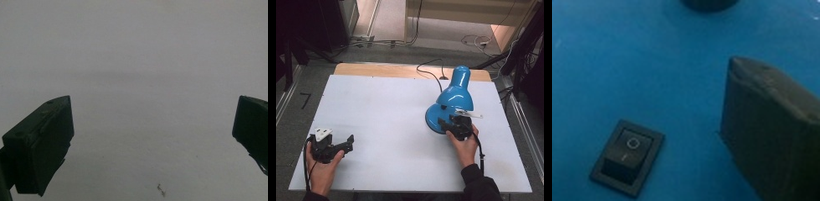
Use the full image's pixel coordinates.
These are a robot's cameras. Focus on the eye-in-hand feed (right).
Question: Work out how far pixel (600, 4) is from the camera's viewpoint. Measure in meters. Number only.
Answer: 0.145

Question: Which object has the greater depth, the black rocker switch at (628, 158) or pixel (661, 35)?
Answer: pixel (661, 35)

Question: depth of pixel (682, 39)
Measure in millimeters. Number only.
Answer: 137

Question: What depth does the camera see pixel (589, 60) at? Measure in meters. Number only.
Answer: 0.130

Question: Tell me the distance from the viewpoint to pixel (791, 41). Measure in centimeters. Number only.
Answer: 13.8

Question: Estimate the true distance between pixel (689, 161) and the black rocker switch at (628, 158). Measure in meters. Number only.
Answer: 0.018

